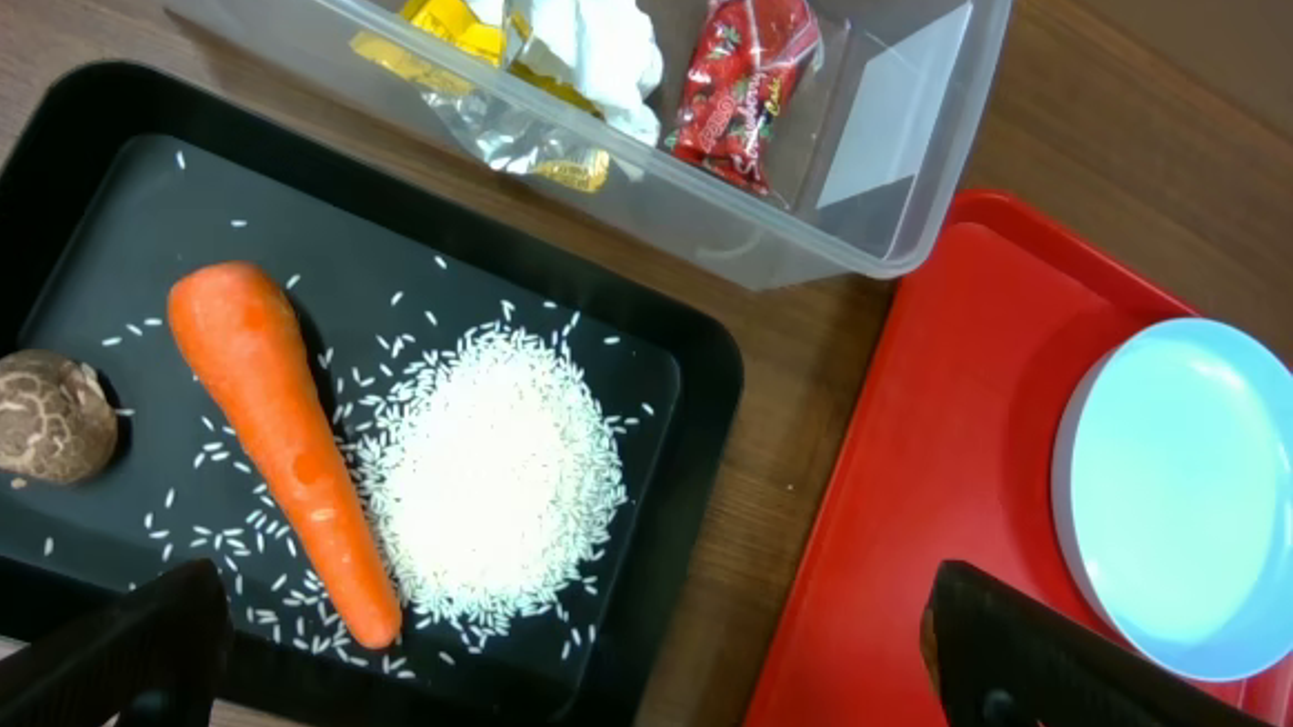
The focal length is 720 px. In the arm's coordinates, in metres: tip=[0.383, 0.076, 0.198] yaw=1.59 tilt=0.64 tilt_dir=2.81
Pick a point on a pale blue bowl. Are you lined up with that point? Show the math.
Pale blue bowl: pixel (1171, 474)
Going straight down, the gripper lands at: (455, 493)
Gap right in the image ≈ 0.388 m
Gap up in the image ≈ 0.007 m
Image right, in the arm's axes = (cos(yaw), sin(yaw)) = (cos(1.59), sin(1.59)) = (-0.019, 1.000)
Image up, in the arm's axes = (-sin(yaw), cos(yaw)) = (-1.000, -0.019)
Move = gap right × image right + gap up × image up = 0.388 × (-0.019, 1.000) + 0.007 × (-1.000, -0.019) = (-0.014, 0.388) m
Goal = tip + move = (0.383, 0.076) + (-0.014, 0.388) = (0.369, 0.464) m
Length of the move = √((-0.014)² + 0.388²) = 0.388 m
Lined up (within 0.02 m)? 0.388 ≥ 0.02, so no
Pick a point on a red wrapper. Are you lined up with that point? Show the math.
Red wrapper: pixel (756, 43)
Going straight down, the gripper lands at: (455, 493)
Gap right in the image ≈ 0.124 m
Gap up in the image ≈ 0.199 m
Image right, in the arm's axes = (cos(yaw), sin(yaw)) = (cos(1.59), sin(1.59)) = (-0.019, 1.000)
Image up, in the arm's axes = (-sin(yaw), cos(yaw)) = (-1.000, -0.019)
Move = gap right × image right + gap up × image up = 0.124 × (-0.019, 1.000) + 0.199 × (-1.000, -0.019) = (-0.201, 0.120) m
Goal = tip + move = (0.383, 0.076) + (-0.201, 0.120) = (0.182, 0.196) m
Length of the move = √((-0.201)² + 0.120²) = 0.234 m
Lined up (within 0.02 m)? 0.234 ≥ 0.02, so no
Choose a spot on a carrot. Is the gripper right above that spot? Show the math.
Carrot: pixel (234, 325)
Going straight down, the gripper lands at: (455, 493)
Gap right in the image ≈ -0.079 m
Gap up in the image ≈ 0.060 m
Image right, in the arm's axes = (cos(yaw), sin(yaw)) = (cos(1.59), sin(1.59)) = (-0.019, 1.000)
Image up, in the arm's axes = (-sin(yaw), cos(yaw)) = (-1.000, -0.019)
Move = gap right × image right + gap up × image up = -0.079 × (-0.019, 1.000) + 0.060 × (-1.000, -0.019) = (-0.058, -0.080) m
Goal = tip + move = (0.383, 0.076) + (-0.058, -0.080) = (0.325, -0.004) m
Length of the move = √((-0.058)² + (-0.080)²) = 0.099 m
Lined up (within 0.02 m)? 0.099 ≥ 0.02, so no
